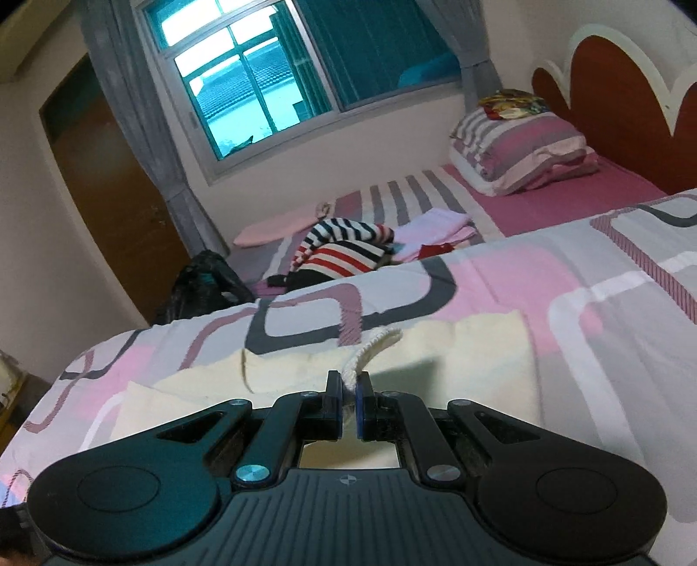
From the lens, pixel x=602, y=231 is about 30.4 cm away.
The nearer to the camera, of pixel x=363, y=246 and pixel x=442, y=48, is pixel x=363, y=246.
In the comparison between pixel x=192, y=45 and pixel x=363, y=267, the closer to the camera is pixel x=363, y=267.
Comparing pixel x=334, y=183 and pixel x=348, y=255, the more distant object is pixel x=334, y=183.
The segment joining pixel x=348, y=255 and pixel x=334, y=183 has a length of 112.2 cm.
